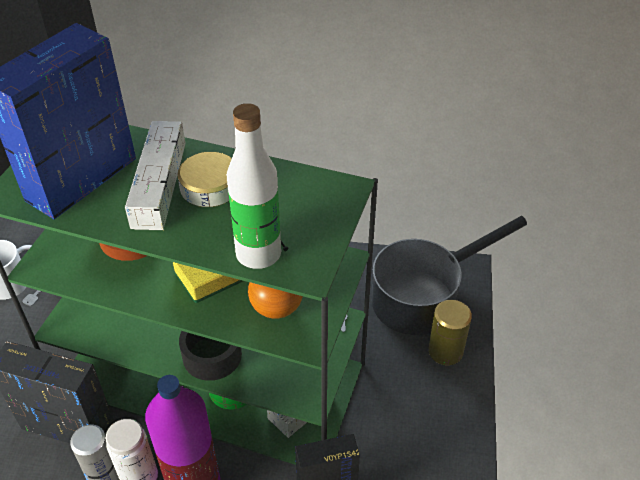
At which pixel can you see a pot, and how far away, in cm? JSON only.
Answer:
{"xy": [422, 278], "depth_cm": 162.0}

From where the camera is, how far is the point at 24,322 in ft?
4.225

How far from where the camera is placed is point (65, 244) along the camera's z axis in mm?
1261

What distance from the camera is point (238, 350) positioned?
126.8cm

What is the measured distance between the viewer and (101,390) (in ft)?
4.282

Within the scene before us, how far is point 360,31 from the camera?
3.773 meters

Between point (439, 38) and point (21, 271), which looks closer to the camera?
point (21, 271)

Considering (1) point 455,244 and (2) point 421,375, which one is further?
(1) point 455,244

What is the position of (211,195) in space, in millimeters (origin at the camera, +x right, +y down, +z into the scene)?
(-148, -61, 1077)

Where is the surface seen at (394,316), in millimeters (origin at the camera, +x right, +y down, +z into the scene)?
(142, 146, 1504)

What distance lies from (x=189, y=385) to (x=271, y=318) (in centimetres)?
21.0

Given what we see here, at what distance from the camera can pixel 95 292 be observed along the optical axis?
47.01 inches

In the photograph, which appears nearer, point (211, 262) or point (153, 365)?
point (211, 262)

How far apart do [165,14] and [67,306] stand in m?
2.807

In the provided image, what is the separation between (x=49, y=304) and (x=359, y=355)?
62.9 centimetres

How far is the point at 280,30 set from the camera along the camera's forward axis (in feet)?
12.401

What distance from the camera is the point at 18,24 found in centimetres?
219.7

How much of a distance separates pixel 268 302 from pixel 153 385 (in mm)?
443
